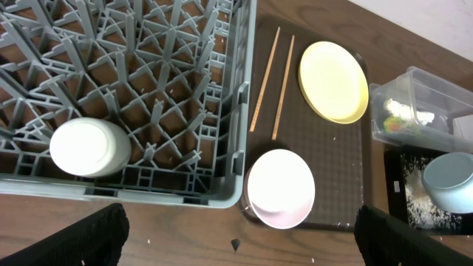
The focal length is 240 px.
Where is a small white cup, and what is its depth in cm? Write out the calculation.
Pixel: (89, 145)
Endpoints: (90, 118), (90, 176)
Size in the image = 176 - 118 = 58 px
Physical size ≈ 5.8 cm
Distance from the camera = focal length · physical size / size in the image = 240 · 5.8 / 58 = 24.0 cm
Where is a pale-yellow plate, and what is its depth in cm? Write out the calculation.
Pixel: (332, 78)
Endpoints: (307, 48), (359, 118)
Size in the image = √((359 - 307)² + (118 - 48)²) = 87 px
Physical size ≈ 18.5 cm
Distance from the camera = focal length · physical size / size in the image = 240 · 18.5 / 87 = 51.0 cm
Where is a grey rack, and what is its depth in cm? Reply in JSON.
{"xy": [137, 63], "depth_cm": 36.5}
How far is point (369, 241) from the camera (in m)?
0.08
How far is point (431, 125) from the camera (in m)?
0.63
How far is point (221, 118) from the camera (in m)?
0.39
